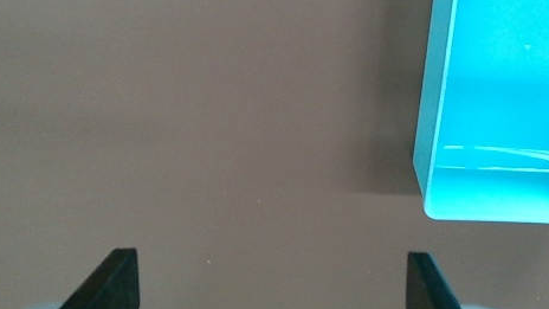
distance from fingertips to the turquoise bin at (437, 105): 29.9 cm.
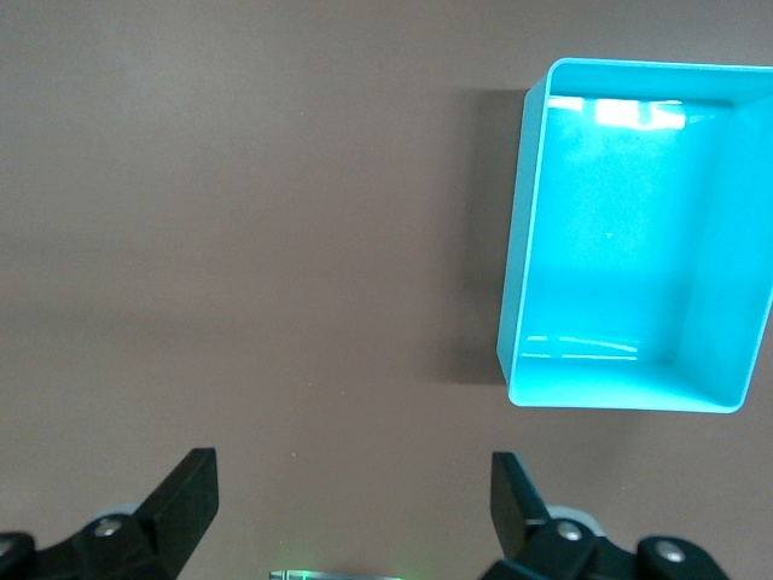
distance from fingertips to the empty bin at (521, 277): 31.8 cm.
